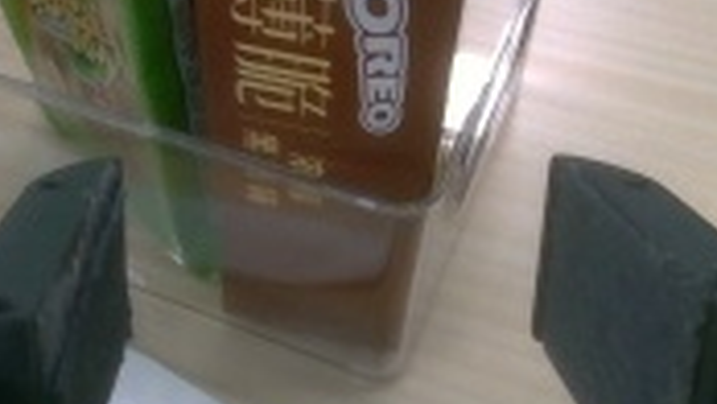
Tell me the distance from the viewpoint to the point at (133,22). I need it in centimetres. Just the number.

19.3

Tell me the distance from the viewpoint to the point at (410,105). I need it in centimetres. Just the number.

18.4

Tell me the distance from the viewpoint to the point at (488,253). I need it in centimetres. Just the number.

29.3

Tell me the distance from the viewpoint to the point at (414,397). I need it in centimetres. Just the number.

25.7

